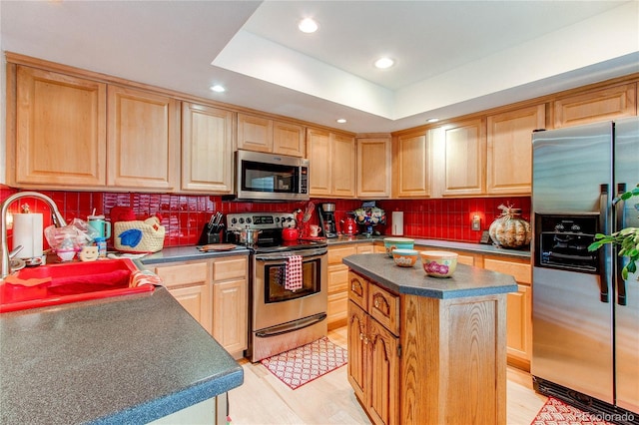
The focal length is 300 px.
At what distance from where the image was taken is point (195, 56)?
1845 mm

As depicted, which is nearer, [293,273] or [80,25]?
[80,25]

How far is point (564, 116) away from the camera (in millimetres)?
2303

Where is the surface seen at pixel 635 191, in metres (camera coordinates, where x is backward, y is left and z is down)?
(-1.54, -1.64, -0.11)

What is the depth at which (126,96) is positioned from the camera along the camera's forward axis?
2199 mm

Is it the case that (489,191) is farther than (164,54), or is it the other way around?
(489,191)

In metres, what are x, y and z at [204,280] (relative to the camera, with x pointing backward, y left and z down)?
(-2.29, 0.89, 0.53)

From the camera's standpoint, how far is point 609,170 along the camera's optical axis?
1.83m

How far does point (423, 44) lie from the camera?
86.7 inches

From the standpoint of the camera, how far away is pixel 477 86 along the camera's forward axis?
247 centimetres

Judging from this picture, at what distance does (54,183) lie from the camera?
6.40 feet

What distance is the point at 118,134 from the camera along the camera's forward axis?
2172mm

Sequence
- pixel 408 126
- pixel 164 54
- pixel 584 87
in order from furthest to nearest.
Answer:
pixel 408 126 → pixel 584 87 → pixel 164 54

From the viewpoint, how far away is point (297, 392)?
2.05 metres

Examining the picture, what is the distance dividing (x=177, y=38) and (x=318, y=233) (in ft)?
7.78

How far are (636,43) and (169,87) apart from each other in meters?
3.12

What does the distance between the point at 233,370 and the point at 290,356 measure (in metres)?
2.14

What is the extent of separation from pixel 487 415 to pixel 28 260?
2.47 m

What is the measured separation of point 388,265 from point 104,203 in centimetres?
225

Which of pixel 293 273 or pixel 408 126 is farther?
pixel 408 126

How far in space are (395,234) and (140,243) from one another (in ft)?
9.35

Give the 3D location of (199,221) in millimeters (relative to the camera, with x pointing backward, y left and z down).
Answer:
(-2805, 1140, 90)

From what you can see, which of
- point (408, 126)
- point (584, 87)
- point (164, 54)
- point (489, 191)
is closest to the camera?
point (164, 54)
